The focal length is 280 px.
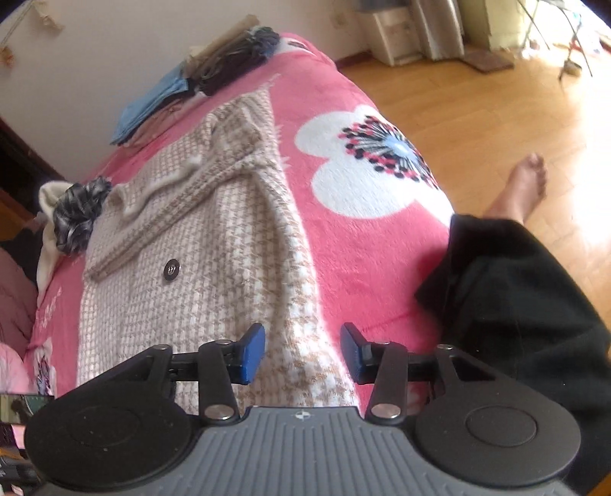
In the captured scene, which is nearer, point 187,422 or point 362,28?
point 187,422

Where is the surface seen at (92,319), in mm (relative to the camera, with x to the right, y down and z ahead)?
(-352, 99, 375)

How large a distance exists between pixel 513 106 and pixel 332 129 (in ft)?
3.62

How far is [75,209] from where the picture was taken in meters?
0.51

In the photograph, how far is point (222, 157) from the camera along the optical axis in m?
0.35

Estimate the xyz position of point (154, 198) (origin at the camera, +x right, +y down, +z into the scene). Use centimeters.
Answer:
(-24.1, -9.9, 41.2)

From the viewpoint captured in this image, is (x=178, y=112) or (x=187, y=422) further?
(x=178, y=112)

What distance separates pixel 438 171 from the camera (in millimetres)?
845

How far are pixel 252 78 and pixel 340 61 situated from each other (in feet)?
3.91

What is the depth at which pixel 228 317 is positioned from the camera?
0.819 feet

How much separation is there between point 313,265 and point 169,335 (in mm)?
170

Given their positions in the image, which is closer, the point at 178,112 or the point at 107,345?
the point at 107,345

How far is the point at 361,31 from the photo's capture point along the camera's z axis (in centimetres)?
126.7

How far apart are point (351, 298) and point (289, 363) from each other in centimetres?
7.4

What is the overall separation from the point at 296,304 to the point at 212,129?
36.4cm

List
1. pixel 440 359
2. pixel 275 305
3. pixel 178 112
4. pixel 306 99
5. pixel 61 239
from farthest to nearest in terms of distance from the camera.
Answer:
pixel 178 112, pixel 61 239, pixel 306 99, pixel 275 305, pixel 440 359

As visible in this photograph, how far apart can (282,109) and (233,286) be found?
0.31m

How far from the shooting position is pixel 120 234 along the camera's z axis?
0.41 m

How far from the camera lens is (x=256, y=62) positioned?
0.60 metres

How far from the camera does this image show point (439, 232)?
0.764 ft

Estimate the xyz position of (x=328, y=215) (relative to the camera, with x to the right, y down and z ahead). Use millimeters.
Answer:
(25, -42, 273)

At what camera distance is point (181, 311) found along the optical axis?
0.28m

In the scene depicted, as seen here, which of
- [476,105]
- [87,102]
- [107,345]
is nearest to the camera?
[107,345]
